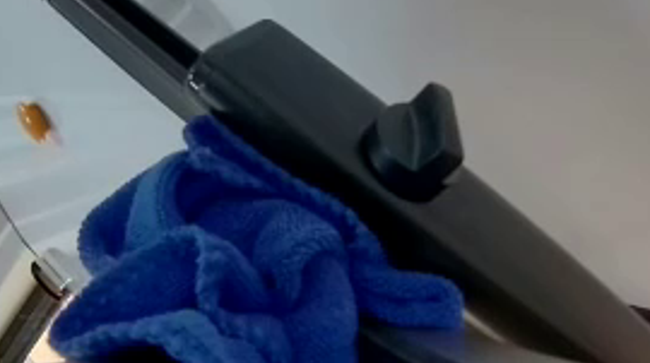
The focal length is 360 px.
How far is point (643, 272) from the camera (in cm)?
65.9
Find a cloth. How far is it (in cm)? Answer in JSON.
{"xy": [251, 289], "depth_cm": 8.5}
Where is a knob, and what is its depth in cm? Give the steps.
Pixel: (412, 143)
Edge pixels: (380, 182), (453, 109)
Span in the image = √((453 - 380)² + (182 - 109)²) = 103 px
Real span ≈ 2.9 cm
Distance = focal length × real span / span in the image = 360 × 2.9 / 103 = 10.1 cm
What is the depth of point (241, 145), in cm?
10.3
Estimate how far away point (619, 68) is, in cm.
37.3
